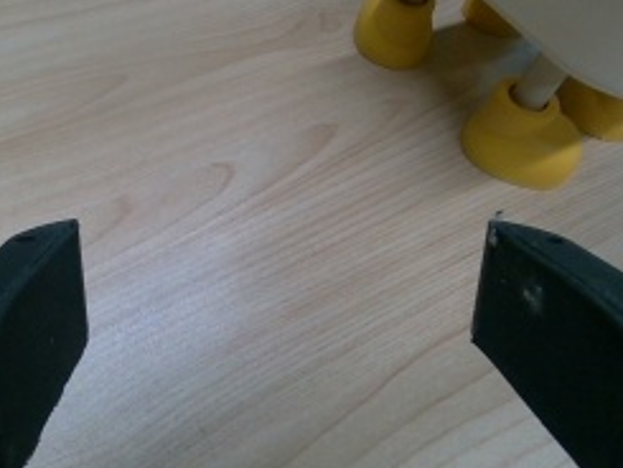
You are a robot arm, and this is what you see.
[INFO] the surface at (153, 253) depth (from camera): 18.7 cm
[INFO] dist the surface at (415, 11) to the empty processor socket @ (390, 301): no empty processor socket visible
